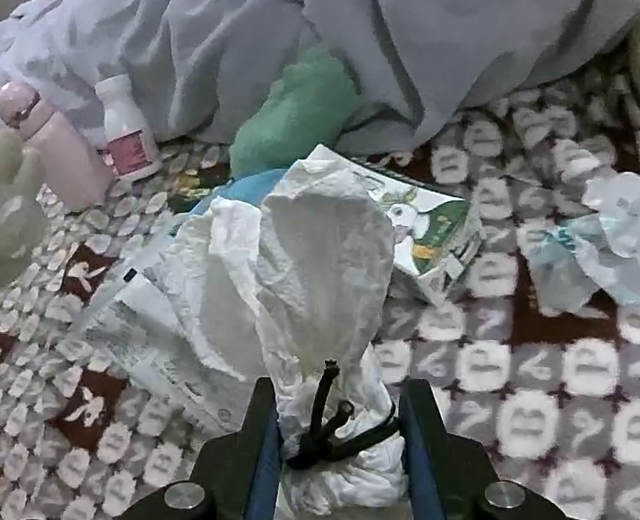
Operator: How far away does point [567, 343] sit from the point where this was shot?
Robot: Approximately 20.9 cm.
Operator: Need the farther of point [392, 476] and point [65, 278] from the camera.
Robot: Point [65, 278].
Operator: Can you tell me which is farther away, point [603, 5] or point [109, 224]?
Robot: Point [109, 224].
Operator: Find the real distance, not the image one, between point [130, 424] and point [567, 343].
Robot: Approximately 25.6 cm.
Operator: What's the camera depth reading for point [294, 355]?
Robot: Approximately 10.0 cm.
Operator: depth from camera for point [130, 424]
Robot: Approximately 30.4 cm.
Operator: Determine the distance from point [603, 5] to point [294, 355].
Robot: Approximately 25.8 cm.
